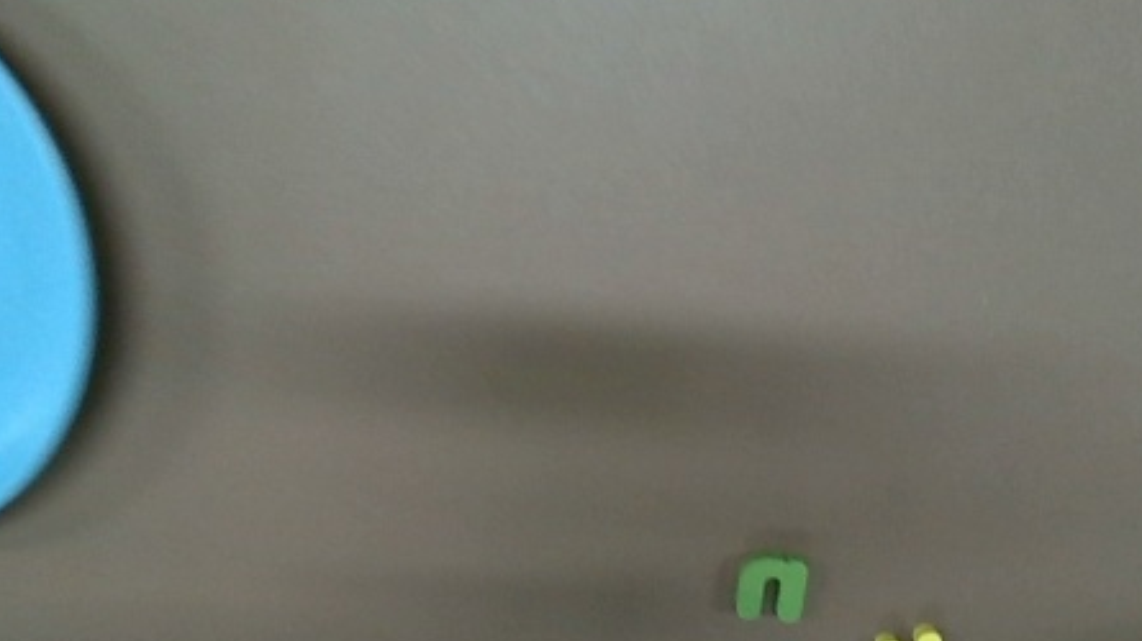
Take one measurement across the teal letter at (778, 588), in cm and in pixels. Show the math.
Actual span ≈ 2.4 cm
Opposite edges: (737, 585), (804, 590)
Apparent span = sqrt((804 - 737)^2 + (590 - 585)^2) = 67 px
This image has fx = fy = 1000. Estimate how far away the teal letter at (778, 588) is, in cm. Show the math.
Depth = focal length * actual span / apparent span = 1000 * 2.4 / 67 = 35.8 cm
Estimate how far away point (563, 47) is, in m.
0.30
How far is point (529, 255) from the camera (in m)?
0.32
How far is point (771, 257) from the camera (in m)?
0.32
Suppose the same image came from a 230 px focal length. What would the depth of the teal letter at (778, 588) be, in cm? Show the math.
Depth = focal length * actual span / apparent span = 230 * 2.4 / 67 = 8.2 cm
